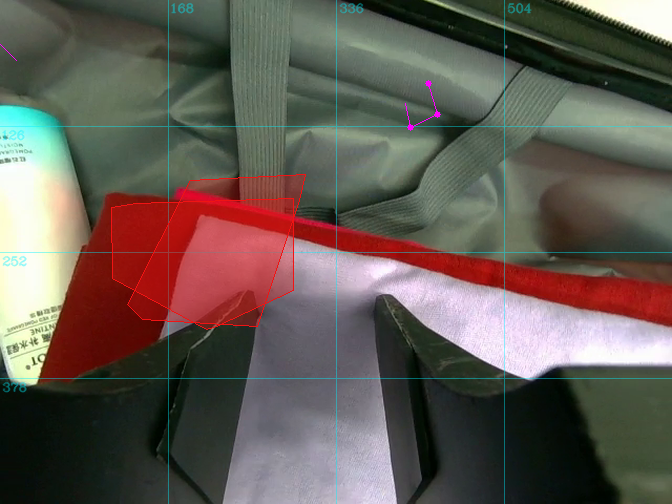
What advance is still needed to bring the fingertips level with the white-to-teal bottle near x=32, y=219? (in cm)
3.9 cm
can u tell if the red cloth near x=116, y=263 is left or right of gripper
Left
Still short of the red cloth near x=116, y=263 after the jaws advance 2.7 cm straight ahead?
No
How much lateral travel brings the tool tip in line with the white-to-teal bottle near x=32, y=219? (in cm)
Left: 12.1 cm
